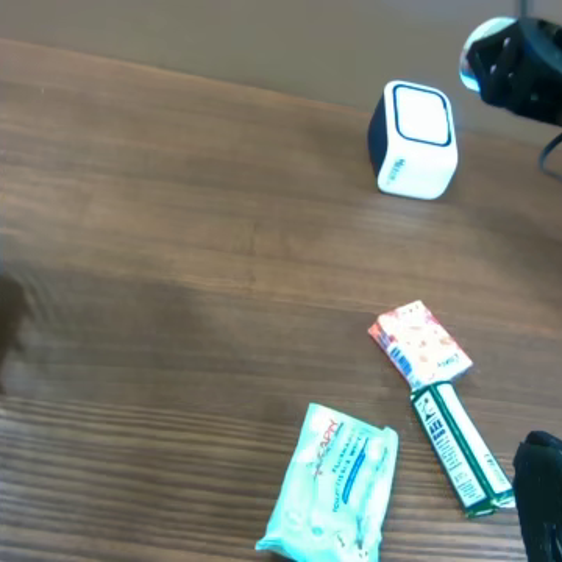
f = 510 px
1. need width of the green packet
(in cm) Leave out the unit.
3.4
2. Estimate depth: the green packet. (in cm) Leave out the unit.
36.2
